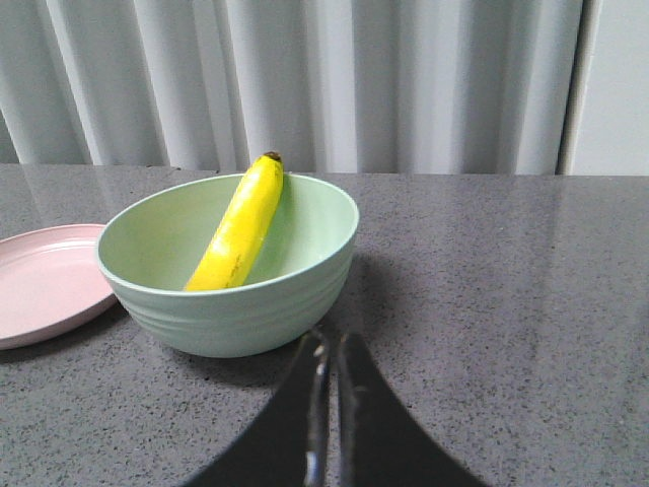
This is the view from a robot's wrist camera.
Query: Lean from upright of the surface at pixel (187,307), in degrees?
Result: 11°.
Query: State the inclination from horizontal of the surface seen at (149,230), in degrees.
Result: 76°.
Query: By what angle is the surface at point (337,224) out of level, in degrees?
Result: 74°.
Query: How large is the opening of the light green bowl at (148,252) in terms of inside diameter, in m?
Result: 0.19 m.
